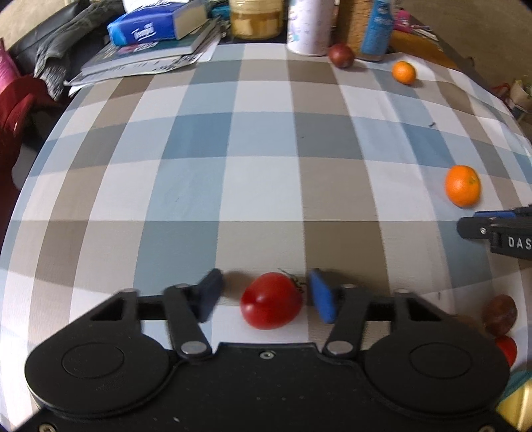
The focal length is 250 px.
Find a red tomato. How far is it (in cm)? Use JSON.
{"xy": [272, 300], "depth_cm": 12.9}
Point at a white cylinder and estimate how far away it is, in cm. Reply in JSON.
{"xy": [309, 17], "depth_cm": 25.7}
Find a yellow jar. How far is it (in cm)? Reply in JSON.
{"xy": [255, 20], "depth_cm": 30.1}
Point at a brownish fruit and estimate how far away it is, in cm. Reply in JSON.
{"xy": [340, 54], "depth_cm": 27.7}
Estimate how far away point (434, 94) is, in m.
0.293
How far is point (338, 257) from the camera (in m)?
0.177
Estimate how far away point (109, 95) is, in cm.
27.9
